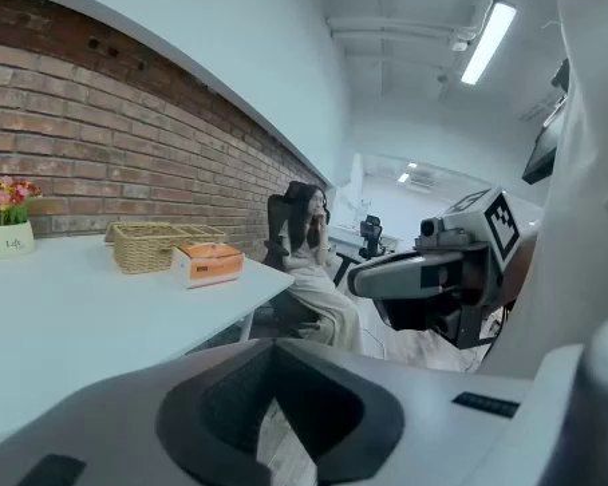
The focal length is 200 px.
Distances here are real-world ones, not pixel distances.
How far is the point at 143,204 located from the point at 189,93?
1.718 feet

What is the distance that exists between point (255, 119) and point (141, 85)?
0.68 meters

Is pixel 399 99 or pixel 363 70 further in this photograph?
pixel 399 99

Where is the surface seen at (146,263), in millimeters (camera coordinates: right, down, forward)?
(-353, 47, 374)

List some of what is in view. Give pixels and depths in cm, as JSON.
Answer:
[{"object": "seated person", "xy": [311, 260], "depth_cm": 129.2}]

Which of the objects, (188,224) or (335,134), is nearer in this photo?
(188,224)

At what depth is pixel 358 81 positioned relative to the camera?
267.5cm

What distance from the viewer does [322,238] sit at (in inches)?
50.67

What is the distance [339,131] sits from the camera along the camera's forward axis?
264.5cm

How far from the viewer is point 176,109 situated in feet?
2.09

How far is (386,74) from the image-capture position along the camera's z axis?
2.45 m

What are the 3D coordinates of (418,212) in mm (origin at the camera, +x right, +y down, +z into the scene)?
(3001, -790, 5003)

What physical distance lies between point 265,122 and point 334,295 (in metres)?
1.08

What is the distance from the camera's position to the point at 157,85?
519 millimetres

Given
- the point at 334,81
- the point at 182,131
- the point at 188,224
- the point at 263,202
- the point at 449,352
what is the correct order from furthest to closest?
the point at 334,81, the point at 449,352, the point at 263,202, the point at 188,224, the point at 182,131

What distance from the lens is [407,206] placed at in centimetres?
508.2

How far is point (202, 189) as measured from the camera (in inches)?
36.12

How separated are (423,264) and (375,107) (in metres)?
3.71
